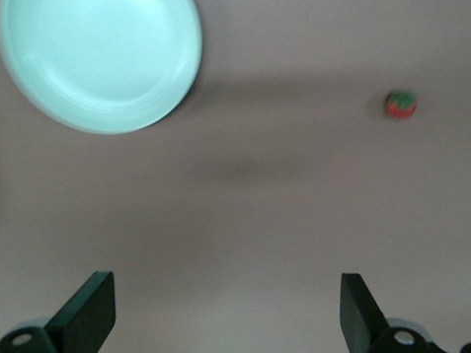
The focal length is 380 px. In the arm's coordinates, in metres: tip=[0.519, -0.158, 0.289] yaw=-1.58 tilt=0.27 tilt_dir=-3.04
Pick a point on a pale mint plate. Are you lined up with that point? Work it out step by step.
Pale mint plate: pixel (99, 31)
Going straight down, the gripper lands at: (234, 102)
Offset right in the image ≈ -0.139 m
Offset up in the image ≈ 0.084 m
Image right, in the arm's axes = (cos(yaw), sin(yaw)) = (cos(-1.58), sin(-1.58)) = (-0.009, -1.000)
Image up, in the arm's axes = (-sin(yaw), cos(yaw)) = (1.000, -0.009)
Move = offset right · image right + offset up · image up = -0.139 · (-0.009, -1.000) + 0.084 · (1.000, -0.009) = (0.085, 0.138) m
Target = tip + move = (0.519, -0.158) + (0.085, 0.138) = (0.604, -0.020) m
Length of the move = √(0.085² + 0.138²) = 0.162 m
Lined up (within 0.02 m)? 0.162 ≥ 0.02, so no
